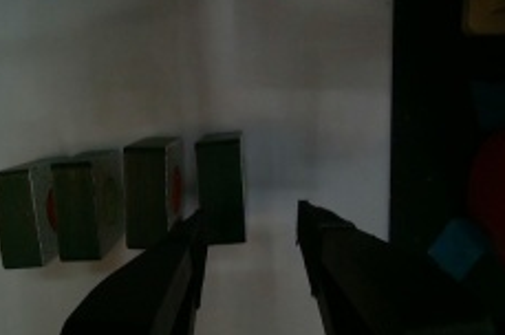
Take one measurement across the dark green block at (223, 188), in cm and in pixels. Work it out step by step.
Actual span ≈ 2.0 cm
Opposite edges: (198, 190), (242, 187)
Span in pixels = √((242 − 198)² + (190 − 187)²) = 44 px
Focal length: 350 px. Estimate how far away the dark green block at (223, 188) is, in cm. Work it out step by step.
Depth = focal length × actual span ÷ span in pixels = 350 × 2.0 ÷ 44 = 15.9 cm
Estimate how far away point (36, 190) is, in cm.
15.8
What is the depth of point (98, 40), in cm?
18.6
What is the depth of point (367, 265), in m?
0.09
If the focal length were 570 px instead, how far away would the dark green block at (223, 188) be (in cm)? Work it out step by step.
Depth = focal length × actual span ÷ span in pixels = 570 × 2.0 ÷ 44 = 25.9 cm
